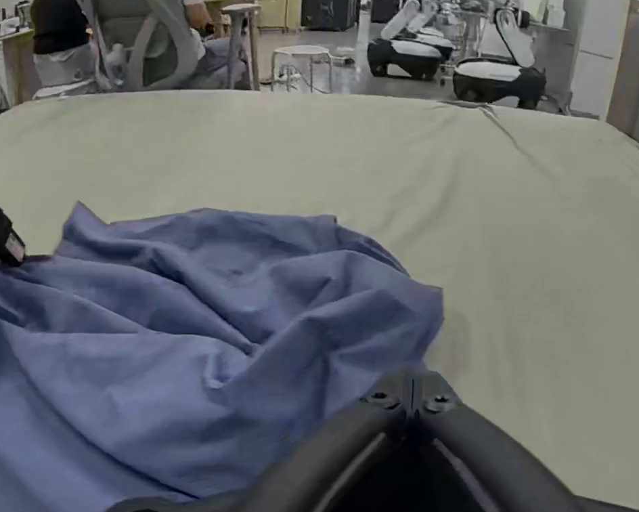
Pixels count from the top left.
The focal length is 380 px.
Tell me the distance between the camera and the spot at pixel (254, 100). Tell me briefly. It's about 91.2 centimeters away.
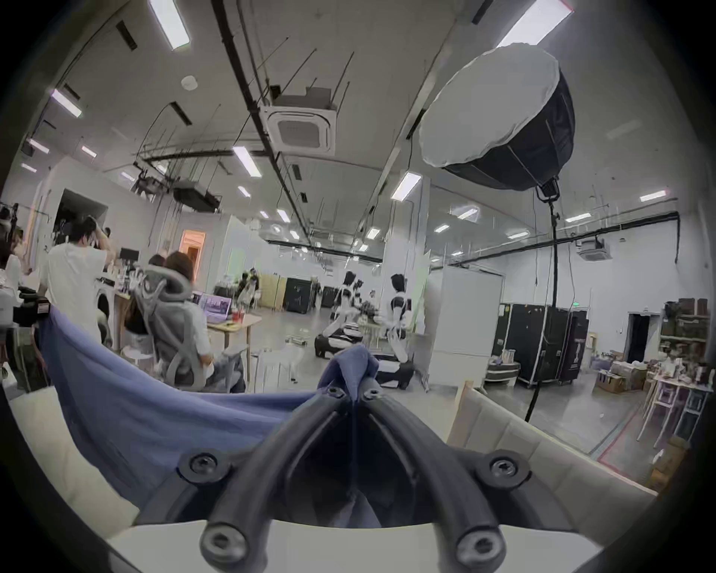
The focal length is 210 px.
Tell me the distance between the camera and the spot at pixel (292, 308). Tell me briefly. It's about 687.4 centimeters away.
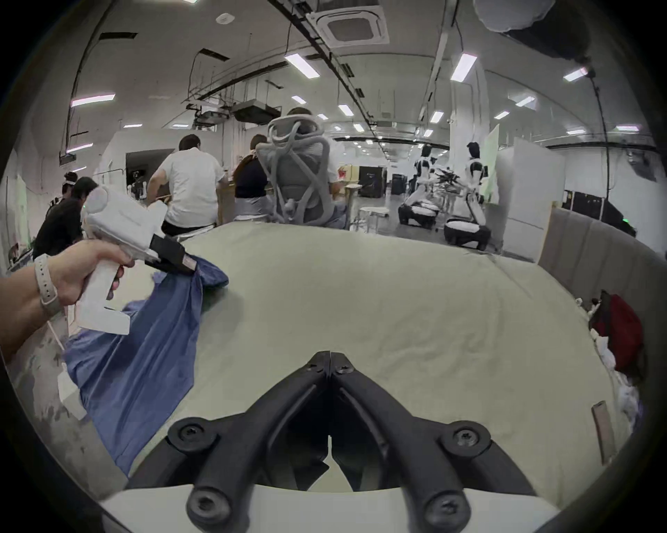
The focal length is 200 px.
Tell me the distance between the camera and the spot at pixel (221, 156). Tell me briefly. It's about 592.7 centimeters away.
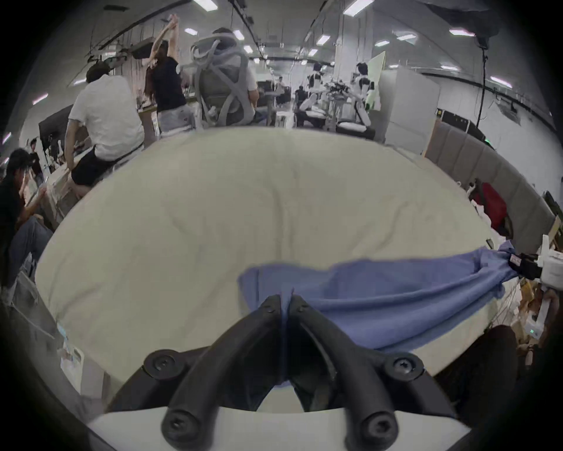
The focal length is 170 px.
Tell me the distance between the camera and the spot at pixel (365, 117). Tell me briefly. It's about 232.0 centimeters away.
